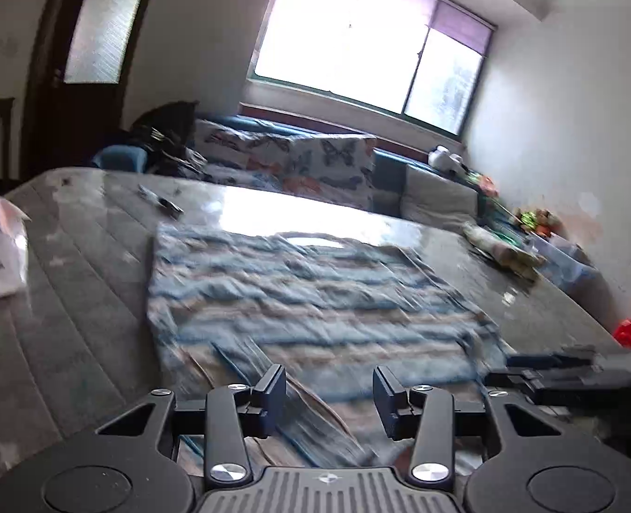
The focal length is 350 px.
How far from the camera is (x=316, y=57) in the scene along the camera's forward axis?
2683mm

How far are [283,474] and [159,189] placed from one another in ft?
2.058

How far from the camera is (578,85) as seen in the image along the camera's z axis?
1.758 metres

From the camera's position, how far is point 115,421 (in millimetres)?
72

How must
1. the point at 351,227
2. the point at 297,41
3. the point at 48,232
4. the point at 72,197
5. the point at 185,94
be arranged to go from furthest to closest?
the point at 297,41, the point at 185,94, the point at 351,227, the point at 72,197, the point at 48,232

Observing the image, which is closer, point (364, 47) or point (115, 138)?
point (115, 138)

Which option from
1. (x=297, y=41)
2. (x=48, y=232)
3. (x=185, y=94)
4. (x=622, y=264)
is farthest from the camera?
(x=297, y=41)

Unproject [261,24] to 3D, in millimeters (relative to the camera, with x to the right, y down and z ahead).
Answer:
(-360, -1499, 1842)

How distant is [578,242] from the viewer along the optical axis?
175.5 centimetres

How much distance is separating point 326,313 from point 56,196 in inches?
19.56

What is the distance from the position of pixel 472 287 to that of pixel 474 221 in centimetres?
195.0

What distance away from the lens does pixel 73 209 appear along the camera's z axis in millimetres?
438

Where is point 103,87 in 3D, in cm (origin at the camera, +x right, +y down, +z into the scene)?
(-149.2, -122.7, 190.1)

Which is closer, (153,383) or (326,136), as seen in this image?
(153,383)

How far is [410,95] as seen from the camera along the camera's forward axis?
2939 millimetres

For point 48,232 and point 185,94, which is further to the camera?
point 185,94

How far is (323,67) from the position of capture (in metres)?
2.735

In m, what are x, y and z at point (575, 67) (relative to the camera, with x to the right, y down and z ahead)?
(1.905, -1.492, 1.764)

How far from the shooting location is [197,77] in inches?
75.35

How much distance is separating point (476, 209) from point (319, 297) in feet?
7.709

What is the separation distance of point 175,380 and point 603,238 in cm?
229.4

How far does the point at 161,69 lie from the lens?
6.018 ft

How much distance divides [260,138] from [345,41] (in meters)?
1.513
